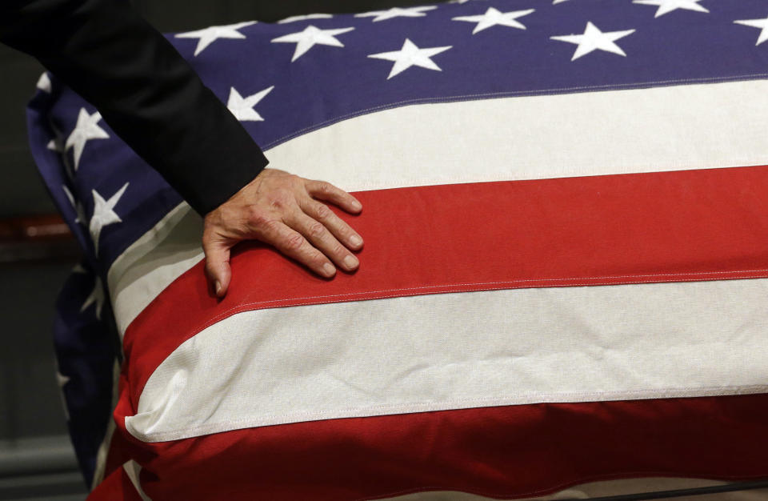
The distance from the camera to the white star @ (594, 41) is 110 centimeters.
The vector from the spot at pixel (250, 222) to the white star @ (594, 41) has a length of 42 centimeters.
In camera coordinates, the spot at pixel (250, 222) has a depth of 98 centimeters.
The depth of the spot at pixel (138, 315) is 100 centimeters.
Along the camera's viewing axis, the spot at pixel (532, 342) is 93 centimeters out.
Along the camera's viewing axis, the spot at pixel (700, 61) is 106 centimeters out.
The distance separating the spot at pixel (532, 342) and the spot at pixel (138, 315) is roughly 38 centimeters.
